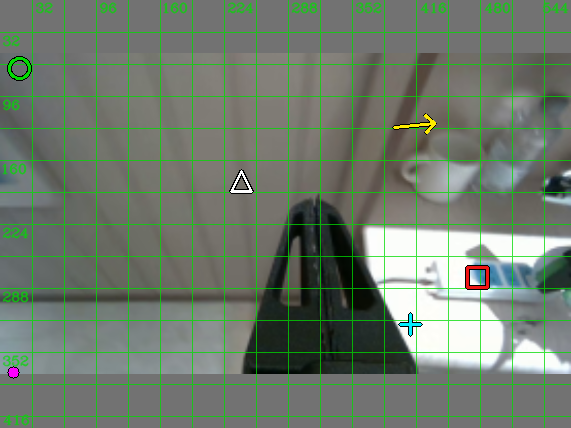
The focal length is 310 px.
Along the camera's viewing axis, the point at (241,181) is 698 millimetres out.
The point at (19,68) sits 478 millimetres from the camera.
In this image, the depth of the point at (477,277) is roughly 446 millimetres.
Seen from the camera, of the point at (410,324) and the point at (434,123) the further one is the point at (434,123).
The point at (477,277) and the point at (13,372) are 1385 millimetres apart.
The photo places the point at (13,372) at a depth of 1013 millimetres.
